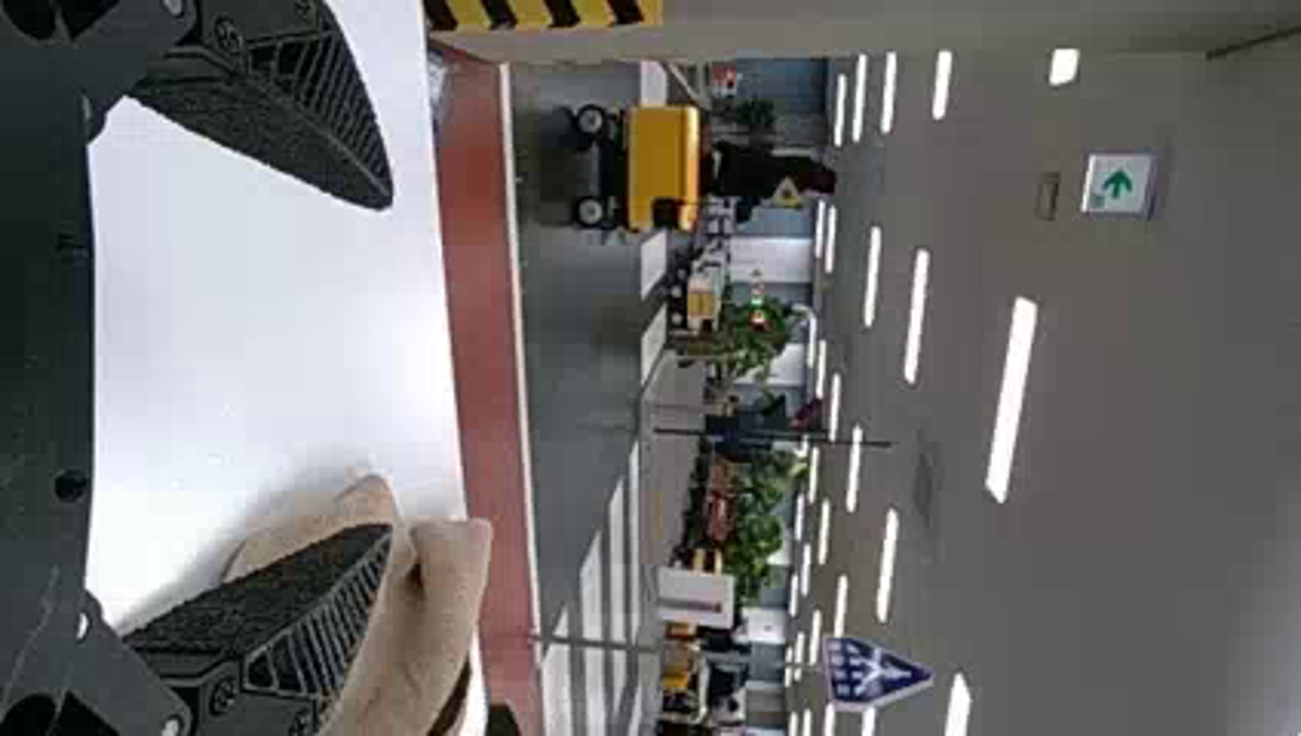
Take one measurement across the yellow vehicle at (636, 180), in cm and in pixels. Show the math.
Actual size ~ 72.0 cm
Edges: (636, 108), (636, 231)
Size in pixels = 231 - 108 = 123 px
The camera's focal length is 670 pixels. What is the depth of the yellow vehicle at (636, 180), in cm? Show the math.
Depth = focal length * actual size / size in pixels = 670 * 72.0 / 123 = 392.2 cm
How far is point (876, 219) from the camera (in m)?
8.62
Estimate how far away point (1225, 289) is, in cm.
225.7
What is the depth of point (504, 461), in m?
3.13
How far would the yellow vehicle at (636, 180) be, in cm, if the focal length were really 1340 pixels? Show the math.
Depth = focal length * actual size / size in pixels = 1340 * 72.0 / 123 = 784.4 cm
